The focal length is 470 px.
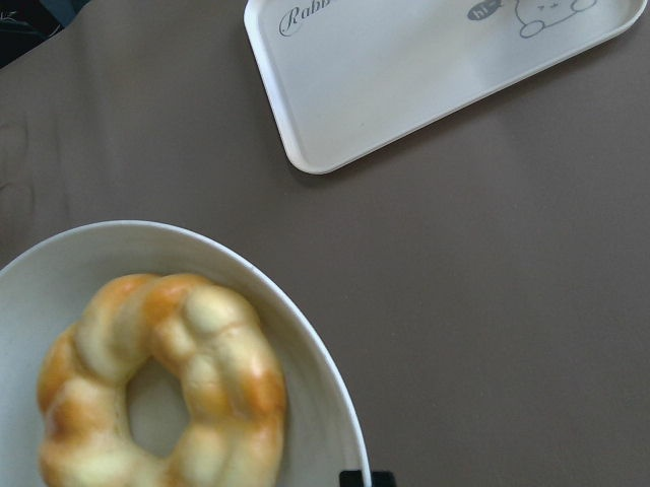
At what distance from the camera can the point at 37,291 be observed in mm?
206

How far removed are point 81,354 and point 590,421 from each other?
12.16 inches

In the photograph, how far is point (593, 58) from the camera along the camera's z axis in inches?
14.02

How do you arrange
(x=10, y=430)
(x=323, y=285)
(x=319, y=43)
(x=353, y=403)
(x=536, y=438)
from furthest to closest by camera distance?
1. (x=319, y=43)
2. (x=323, y=285)
3. (x=353, y=403)
4. (x=536, y=438)
5. (x=10, y=430)

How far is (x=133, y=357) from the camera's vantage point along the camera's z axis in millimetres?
188

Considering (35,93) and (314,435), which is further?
(35,93)

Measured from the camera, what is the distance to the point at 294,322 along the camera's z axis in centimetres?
18.0

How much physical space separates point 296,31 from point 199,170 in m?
0.17

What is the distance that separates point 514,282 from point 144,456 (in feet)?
0.88

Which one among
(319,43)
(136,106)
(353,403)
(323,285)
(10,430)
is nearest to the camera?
(10,430)

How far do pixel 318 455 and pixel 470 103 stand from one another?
303 millimetres

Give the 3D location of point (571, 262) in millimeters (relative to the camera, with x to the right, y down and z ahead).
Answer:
(174, 14, 334)

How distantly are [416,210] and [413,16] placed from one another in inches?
7.00

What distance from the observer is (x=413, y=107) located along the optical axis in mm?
399

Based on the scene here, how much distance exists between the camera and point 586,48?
0.35 metres

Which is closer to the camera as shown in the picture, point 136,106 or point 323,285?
point 323,285

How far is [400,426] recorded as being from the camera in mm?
353

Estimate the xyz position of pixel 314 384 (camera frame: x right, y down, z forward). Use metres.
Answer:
(-0.005, 0.054, 0.179)

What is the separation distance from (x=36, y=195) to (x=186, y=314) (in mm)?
482

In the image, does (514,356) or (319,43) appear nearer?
(514,356)

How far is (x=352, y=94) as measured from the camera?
1.387ft

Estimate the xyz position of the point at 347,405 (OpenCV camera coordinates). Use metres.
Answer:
(0.008, 0.058, 0.165)

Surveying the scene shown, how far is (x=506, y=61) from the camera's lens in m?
0.38
